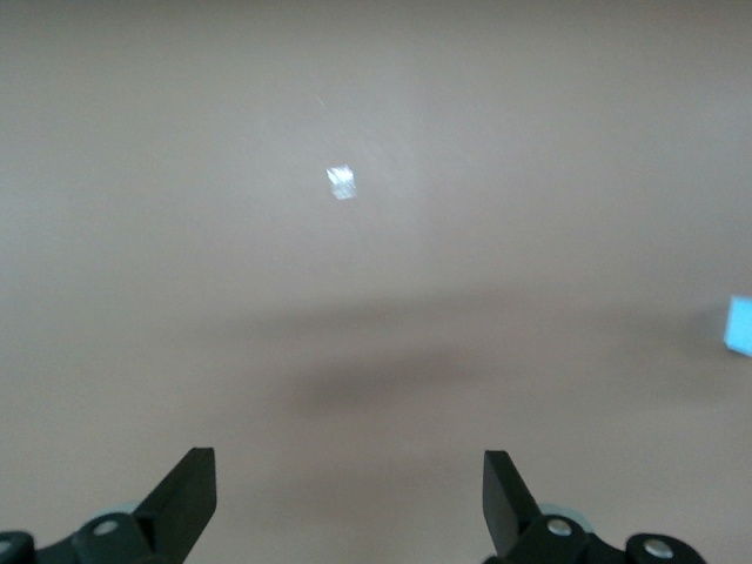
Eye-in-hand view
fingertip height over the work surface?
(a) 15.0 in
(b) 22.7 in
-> a
